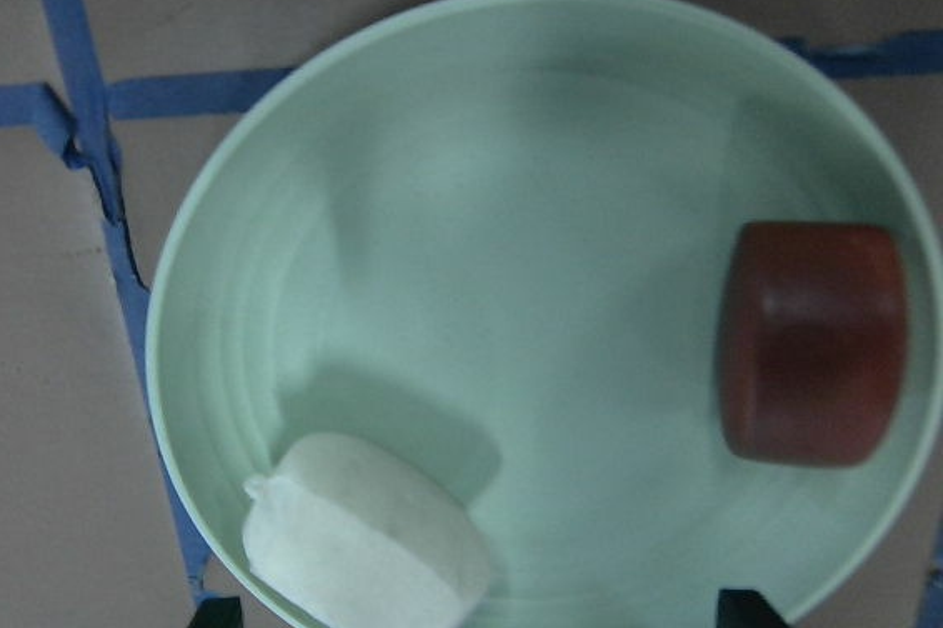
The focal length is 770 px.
Input: how long is the reddish-brown puck-shaped bun at (812,345)
Report lengths in mm. Number only.
Output: 57
Input: Would a 34 mm slot accommodate the white pillow-shaped bun at (367,547) widthwise?
Output: No.
Input: What depth does the camera see the pale green plate at (542,135) at in mm? Number only.
Output: 186
Input: Tell me how far into the scene the reddish-brown puck-shaped bun at (812,345) sits, measured from the camera. Report lengths in mm. Number only.
Output: 167
Input: Depth estimate for the white pillow-shaped bun at (367,547), please. Report lengths in mm. Number only.
Output: 191
